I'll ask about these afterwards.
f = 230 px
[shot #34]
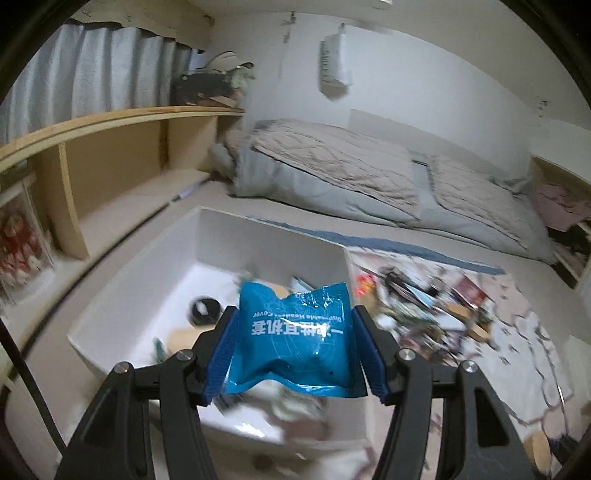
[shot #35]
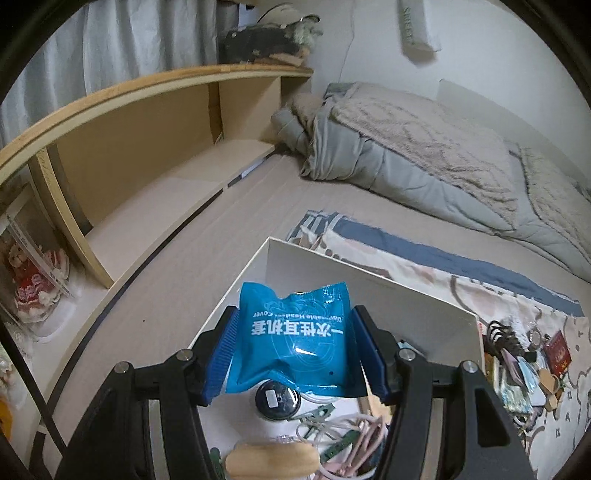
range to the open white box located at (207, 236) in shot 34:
390 mm.
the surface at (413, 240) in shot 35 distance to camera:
458 mm.
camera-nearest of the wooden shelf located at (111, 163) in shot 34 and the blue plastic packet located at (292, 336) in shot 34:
The blue plastic packet.
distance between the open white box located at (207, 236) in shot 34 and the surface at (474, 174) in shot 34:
1265 mm.
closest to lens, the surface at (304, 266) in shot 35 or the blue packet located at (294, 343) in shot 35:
The blue packet located at (294, 343) in shot 35.
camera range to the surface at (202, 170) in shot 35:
579 mm.
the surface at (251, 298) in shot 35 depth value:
116 mm.
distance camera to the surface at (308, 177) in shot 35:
618 mm.
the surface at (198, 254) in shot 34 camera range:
411 mm.
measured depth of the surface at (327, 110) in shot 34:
1002 mm.
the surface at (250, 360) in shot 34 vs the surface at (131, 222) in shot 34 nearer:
The surface at (250, 360) in shot 34.
